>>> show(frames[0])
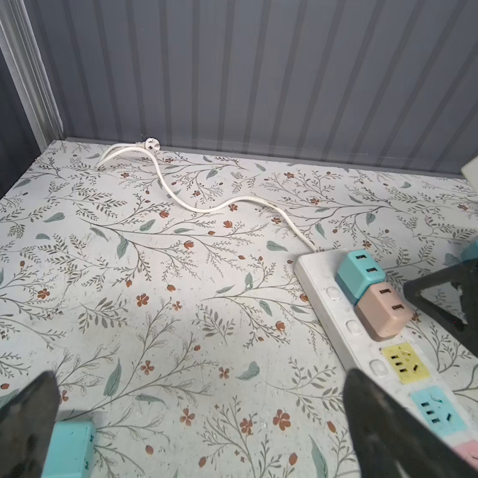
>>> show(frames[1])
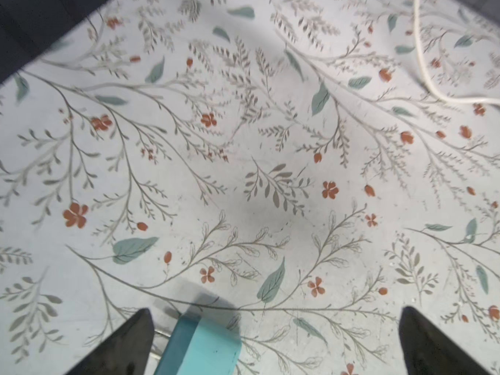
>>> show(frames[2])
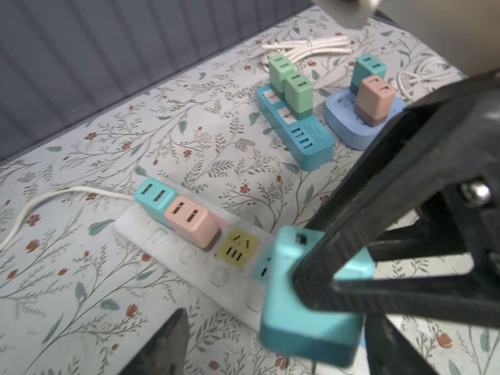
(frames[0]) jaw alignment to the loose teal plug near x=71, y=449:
108 mm left; 182 mm down
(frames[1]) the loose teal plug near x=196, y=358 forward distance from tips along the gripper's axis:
30 mm
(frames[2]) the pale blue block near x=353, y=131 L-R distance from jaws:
108 mm right
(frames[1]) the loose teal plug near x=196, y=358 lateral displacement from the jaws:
47 mm left
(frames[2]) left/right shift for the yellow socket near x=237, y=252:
36 mm left
